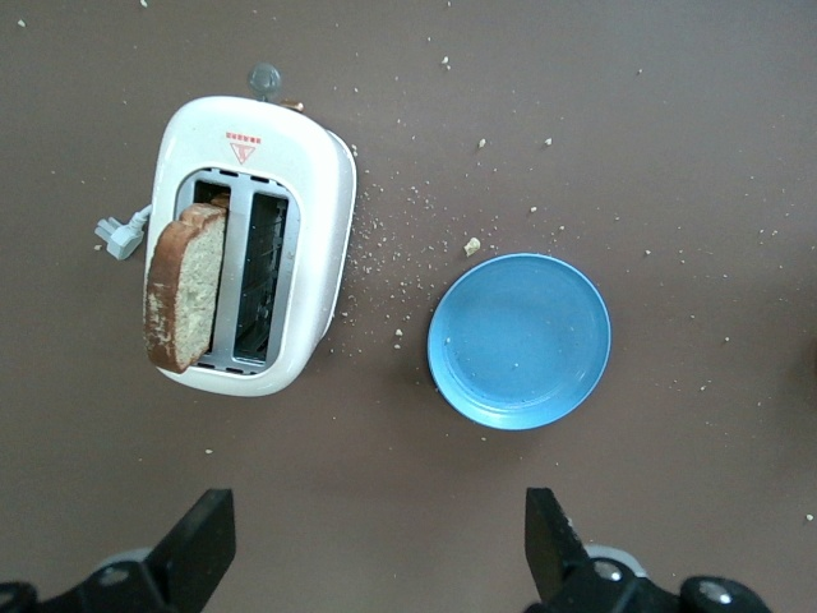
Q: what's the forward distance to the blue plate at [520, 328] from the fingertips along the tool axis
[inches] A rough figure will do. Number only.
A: 15
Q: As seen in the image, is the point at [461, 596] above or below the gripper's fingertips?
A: Below.
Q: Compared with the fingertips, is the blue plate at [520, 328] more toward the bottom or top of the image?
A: Top.
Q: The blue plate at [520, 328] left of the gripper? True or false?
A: False.
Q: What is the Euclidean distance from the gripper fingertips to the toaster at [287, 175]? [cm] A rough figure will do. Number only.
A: 25
